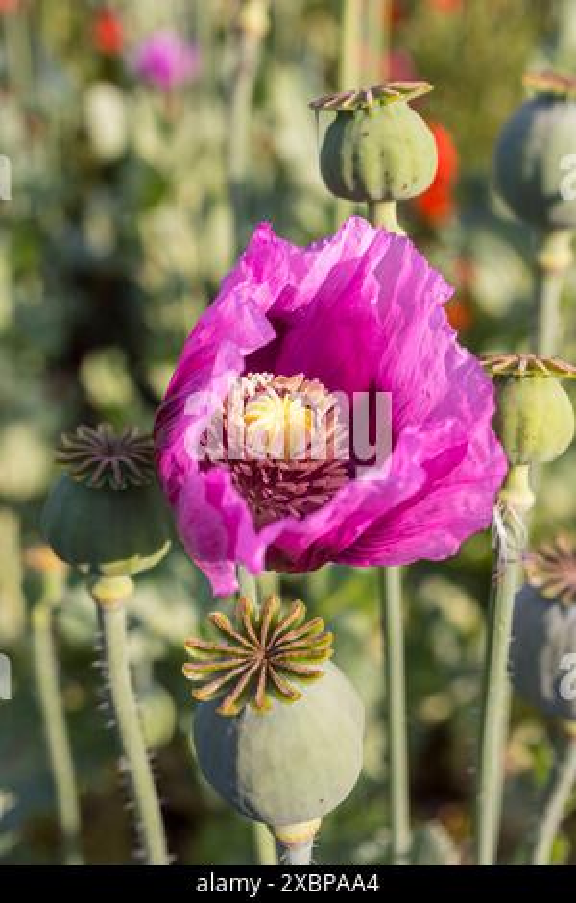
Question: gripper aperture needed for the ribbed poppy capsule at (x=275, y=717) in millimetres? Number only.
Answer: 37

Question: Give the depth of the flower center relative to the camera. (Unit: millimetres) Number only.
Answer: 422

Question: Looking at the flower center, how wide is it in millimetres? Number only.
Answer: 35

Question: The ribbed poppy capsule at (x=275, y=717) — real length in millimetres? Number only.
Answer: 54

